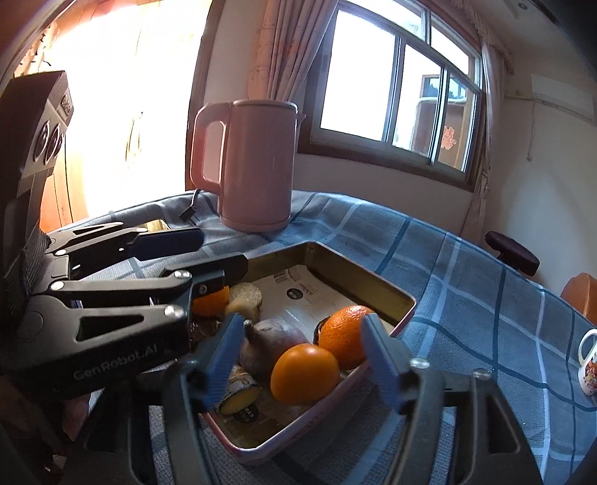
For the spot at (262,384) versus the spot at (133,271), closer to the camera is the spot at (262,384).
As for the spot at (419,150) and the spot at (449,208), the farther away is the spot at (449,208).
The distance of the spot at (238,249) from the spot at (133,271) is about 16 cm.
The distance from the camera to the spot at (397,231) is 37 cm.
